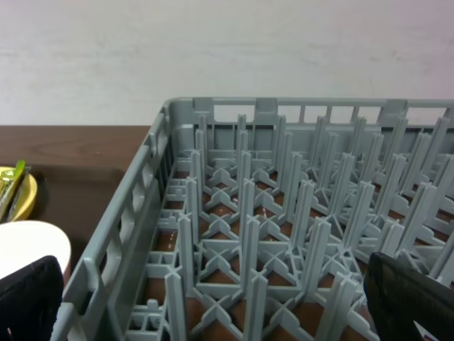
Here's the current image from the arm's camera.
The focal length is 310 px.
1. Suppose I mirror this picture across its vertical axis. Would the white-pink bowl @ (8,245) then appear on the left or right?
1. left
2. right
2. right
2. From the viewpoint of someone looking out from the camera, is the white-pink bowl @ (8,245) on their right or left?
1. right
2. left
2. left
